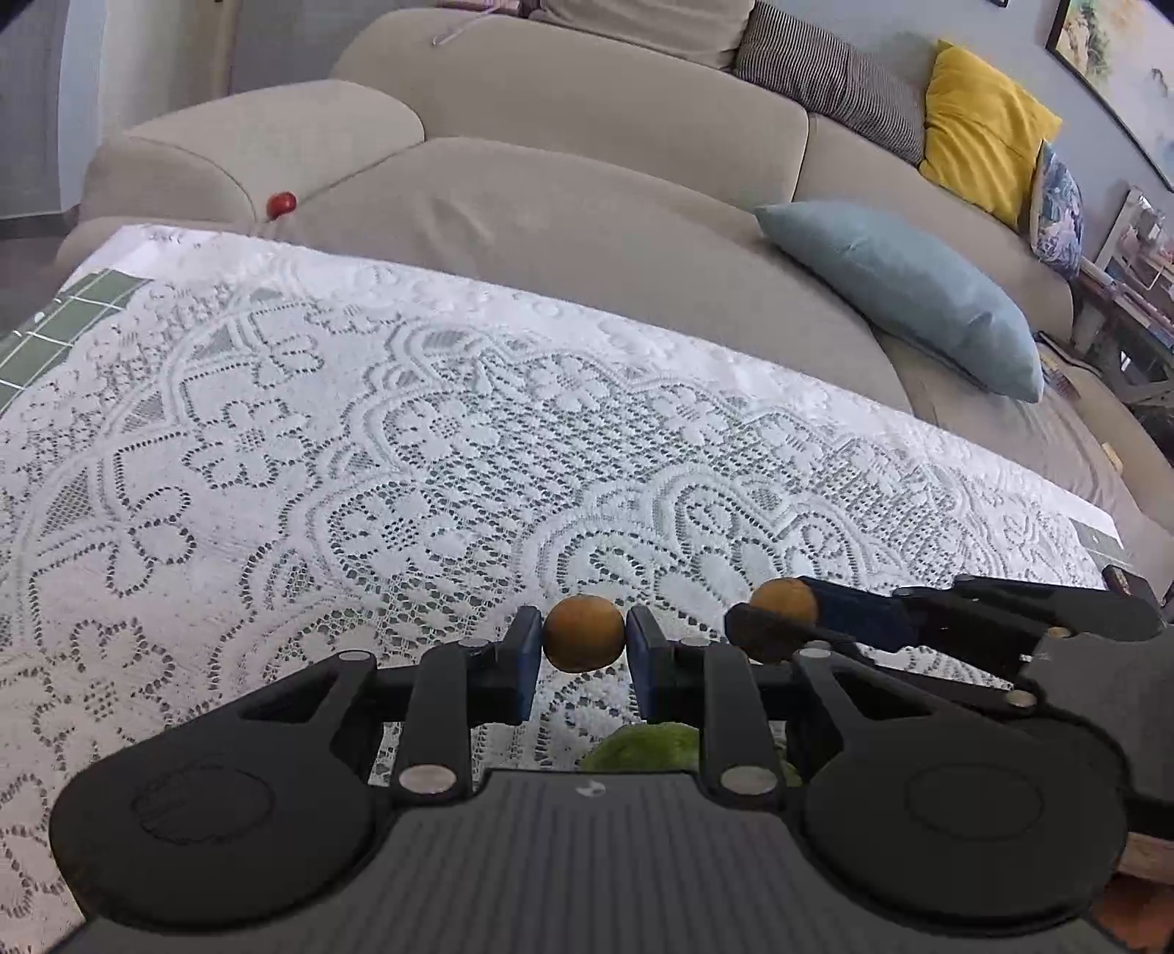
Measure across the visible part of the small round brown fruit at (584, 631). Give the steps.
Actual span ≈ 2.1 cm
Endpoints: (584, 595), (584, 671)
Apparent span = 671 - 595 = 76 px
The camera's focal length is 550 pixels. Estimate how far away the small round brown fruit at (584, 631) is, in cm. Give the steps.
Depth = focal length * actual span / apparent span = 550 * 2.1 / 76 = 15.2 cm
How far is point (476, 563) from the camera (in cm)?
21.4
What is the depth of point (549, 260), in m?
0.46
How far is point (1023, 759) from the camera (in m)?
0.05
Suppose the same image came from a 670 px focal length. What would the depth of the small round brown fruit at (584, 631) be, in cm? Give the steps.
Depth = focal length * actual span / apparent span = 670 * 2.1 / 76 = 18.5 cm
